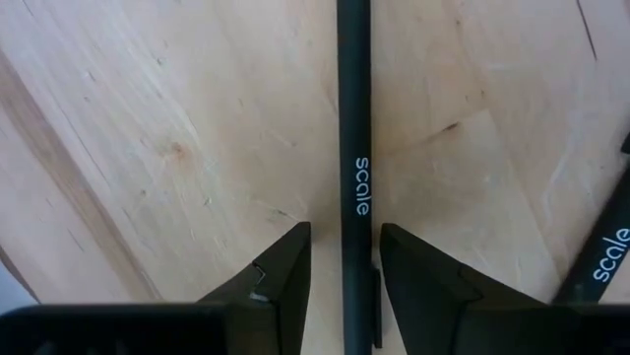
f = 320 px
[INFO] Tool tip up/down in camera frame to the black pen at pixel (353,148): Up
